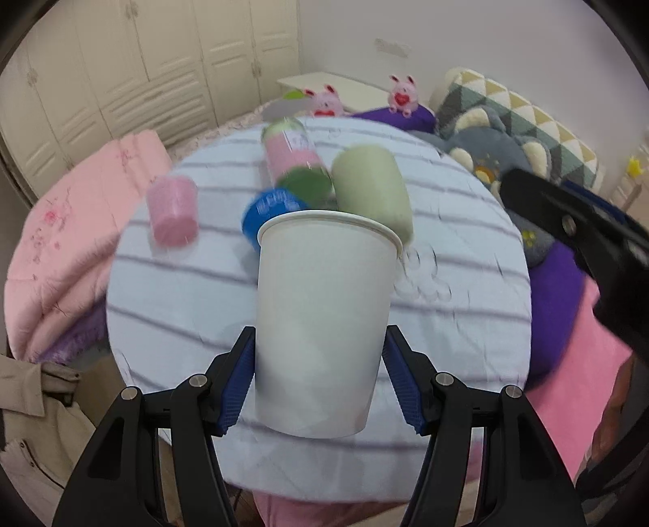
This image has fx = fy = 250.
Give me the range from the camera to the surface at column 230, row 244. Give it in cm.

26.3 cm

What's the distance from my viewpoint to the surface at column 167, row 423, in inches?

2.4 in

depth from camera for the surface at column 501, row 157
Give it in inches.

22.5 in

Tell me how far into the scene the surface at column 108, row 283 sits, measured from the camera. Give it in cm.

24.1 cm

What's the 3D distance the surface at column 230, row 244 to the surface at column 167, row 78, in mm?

1781 mm

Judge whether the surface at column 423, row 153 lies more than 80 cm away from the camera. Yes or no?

no

